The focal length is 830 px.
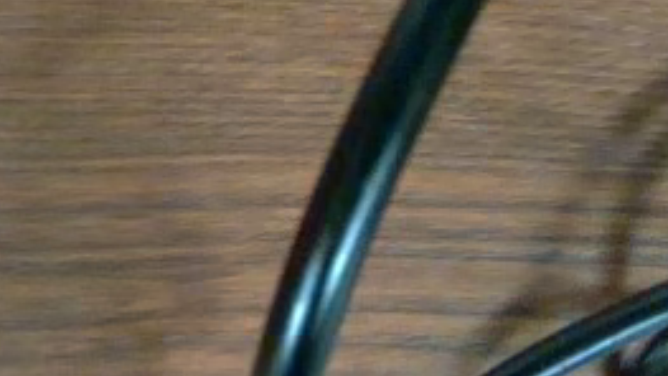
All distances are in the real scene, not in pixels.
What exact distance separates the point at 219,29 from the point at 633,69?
69mm

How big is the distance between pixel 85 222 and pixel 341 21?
0.05m

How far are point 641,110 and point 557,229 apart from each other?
0.03m

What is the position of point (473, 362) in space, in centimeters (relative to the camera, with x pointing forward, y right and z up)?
(13.1, 2.2, -2.8)

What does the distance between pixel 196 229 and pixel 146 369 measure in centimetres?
2.3

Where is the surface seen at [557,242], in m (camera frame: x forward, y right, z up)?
(0.135, 0.036, -0.009)

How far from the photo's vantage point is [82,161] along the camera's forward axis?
0.12 m

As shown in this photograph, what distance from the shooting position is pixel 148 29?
5.05 inches

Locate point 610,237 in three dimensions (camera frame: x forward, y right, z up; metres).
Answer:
(0.136, 0.046, -0.008)

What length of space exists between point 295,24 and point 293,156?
0.02 meters

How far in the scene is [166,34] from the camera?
12.9 centimetres

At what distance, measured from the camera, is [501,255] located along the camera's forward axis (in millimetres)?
133

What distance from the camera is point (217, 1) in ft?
0.43

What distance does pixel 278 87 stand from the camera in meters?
0.13

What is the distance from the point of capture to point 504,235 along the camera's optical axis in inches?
5.27

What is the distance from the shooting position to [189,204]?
12.7cm

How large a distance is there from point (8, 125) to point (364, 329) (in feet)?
0.21

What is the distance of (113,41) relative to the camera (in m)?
0.13
